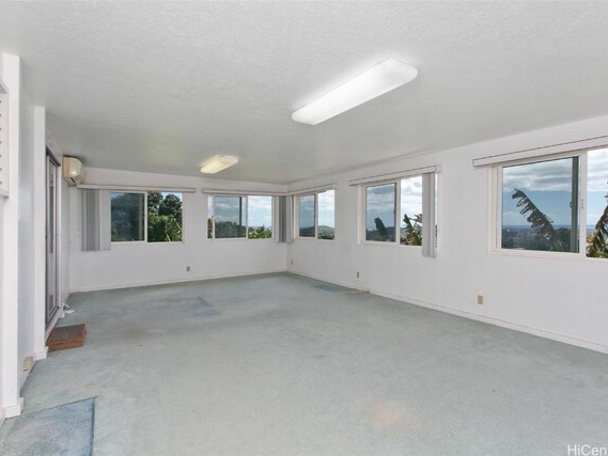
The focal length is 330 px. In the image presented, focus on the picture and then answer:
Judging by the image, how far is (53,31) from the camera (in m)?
1.74

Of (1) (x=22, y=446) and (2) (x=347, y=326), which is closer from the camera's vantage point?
(1) (x=22, y=446)

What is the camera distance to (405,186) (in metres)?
5.01

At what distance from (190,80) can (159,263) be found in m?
4.75

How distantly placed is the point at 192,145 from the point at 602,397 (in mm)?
4408

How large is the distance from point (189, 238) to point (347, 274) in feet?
10.4

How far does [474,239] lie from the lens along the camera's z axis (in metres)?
3.88

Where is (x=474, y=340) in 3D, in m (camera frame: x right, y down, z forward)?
(1.66, 1.09, 3.17)

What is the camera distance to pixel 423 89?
2.35 metres

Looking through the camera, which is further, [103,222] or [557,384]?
[103,222]

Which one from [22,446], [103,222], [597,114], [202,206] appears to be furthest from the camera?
[202,206]

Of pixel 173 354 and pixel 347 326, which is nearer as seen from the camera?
pixel 173 354

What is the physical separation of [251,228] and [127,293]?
2797 millimetres

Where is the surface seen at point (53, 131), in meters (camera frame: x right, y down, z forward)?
(-2.65, -1.02, 3.58)

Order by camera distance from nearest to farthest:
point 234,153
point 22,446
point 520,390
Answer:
point 22,446 < point 520,390 < point 234,153

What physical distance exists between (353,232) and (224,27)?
177 inches

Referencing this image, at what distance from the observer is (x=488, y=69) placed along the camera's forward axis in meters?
2.03

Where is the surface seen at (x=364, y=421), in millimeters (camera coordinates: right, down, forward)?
(351, 1109, 1888)

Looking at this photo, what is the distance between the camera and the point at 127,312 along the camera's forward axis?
169 inches

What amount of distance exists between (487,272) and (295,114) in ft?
9.21

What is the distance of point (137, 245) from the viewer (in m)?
6.08

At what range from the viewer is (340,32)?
1669 millimetres

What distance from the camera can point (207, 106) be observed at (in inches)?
109
